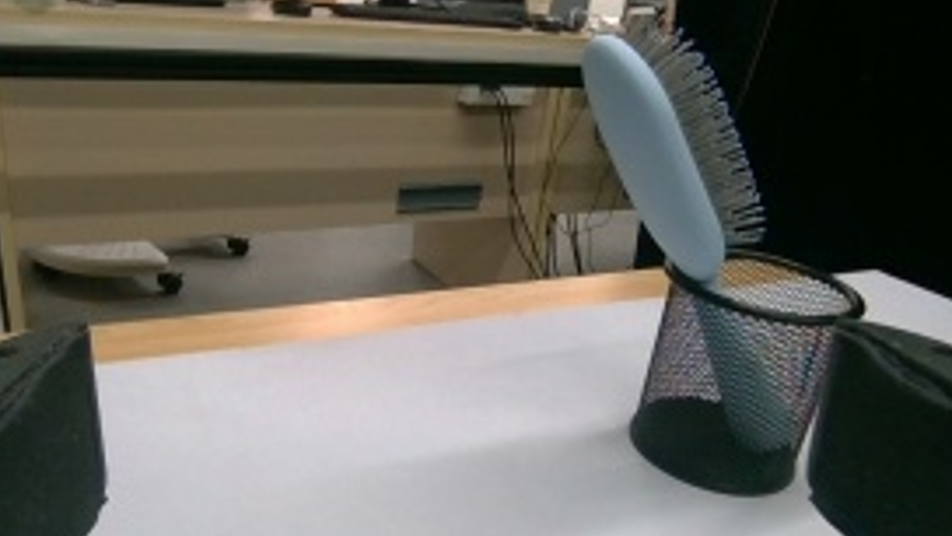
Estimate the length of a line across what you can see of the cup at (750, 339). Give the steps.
Physical span ≈ 12.2 cm
Endpoints: (711, 487), (772, 260)
Span in the image = √((772 − 711)² + (487 − 260)²) = 235 px
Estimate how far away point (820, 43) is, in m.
1.476
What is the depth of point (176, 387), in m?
0.420
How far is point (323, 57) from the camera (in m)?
1.149
